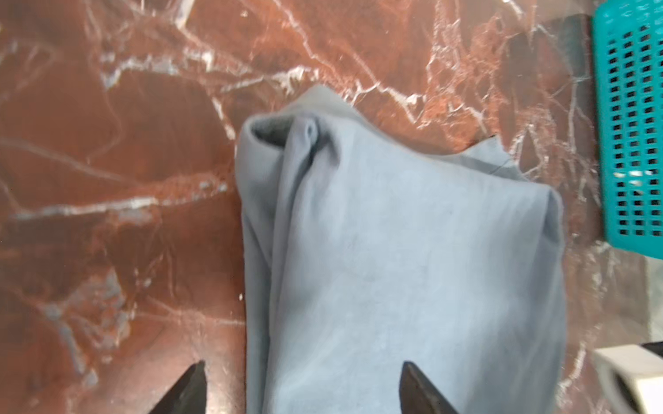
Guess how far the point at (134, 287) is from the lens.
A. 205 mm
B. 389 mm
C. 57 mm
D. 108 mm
D.

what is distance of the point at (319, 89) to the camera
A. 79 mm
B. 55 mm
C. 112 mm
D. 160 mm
D.

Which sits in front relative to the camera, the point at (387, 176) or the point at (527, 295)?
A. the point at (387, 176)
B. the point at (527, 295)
A.

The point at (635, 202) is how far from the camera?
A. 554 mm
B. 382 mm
B.

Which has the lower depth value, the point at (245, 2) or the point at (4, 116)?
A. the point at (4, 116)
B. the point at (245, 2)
A.

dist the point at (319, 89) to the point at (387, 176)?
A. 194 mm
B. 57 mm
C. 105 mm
B.

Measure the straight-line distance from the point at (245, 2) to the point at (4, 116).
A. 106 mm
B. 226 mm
A.

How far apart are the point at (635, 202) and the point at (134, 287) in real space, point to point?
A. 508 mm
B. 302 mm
A.

